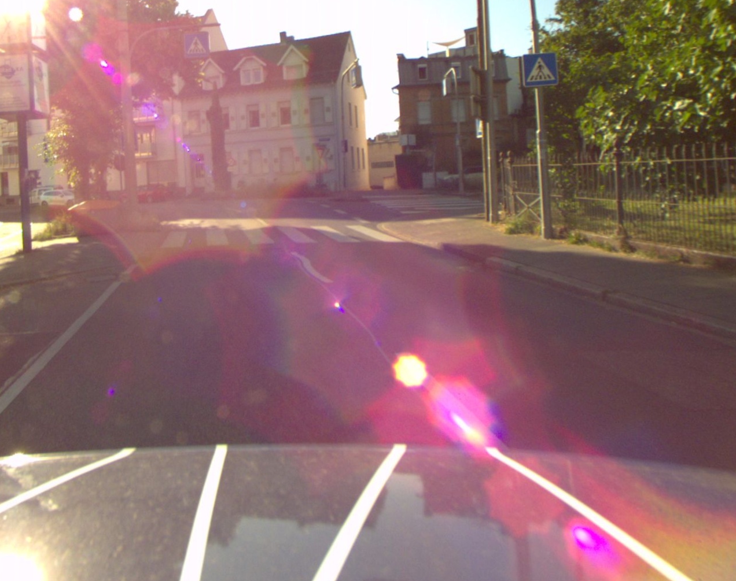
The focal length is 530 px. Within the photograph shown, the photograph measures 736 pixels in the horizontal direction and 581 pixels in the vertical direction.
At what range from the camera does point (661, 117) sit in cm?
824

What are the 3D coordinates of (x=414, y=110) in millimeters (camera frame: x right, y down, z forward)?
(3393, -13894, 41616)

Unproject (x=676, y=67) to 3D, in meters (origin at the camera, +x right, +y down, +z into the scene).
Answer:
(4.20, -3.22, 8.45)

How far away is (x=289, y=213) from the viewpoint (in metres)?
20.4

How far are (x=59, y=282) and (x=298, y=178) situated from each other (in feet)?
108

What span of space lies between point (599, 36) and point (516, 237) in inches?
883

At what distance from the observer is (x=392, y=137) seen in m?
69.7

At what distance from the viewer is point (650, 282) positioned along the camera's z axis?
8120 mm

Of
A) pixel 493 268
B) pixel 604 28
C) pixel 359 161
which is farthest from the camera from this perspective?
pixel 359 161

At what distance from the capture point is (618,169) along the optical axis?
9049 mm

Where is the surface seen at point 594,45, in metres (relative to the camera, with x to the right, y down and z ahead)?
(11.64, -13.13, 30.38)

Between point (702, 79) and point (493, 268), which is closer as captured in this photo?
point (702, 79)

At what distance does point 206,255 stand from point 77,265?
2642 millimetres

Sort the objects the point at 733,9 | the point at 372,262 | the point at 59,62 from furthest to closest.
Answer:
the point at 59,62 → the point at 372,262 → the point at 733,9

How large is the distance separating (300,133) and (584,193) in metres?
28.6

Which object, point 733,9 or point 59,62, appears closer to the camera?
point 733,9

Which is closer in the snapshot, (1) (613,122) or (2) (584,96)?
(1) (613,122)

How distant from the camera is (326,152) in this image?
3340 centimetres

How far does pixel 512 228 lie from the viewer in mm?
12042

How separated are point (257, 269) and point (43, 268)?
4.16 meters

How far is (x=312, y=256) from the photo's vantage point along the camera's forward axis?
10.9 meters

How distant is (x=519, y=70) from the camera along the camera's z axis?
10075 millimetres

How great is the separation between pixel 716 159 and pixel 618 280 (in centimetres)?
245
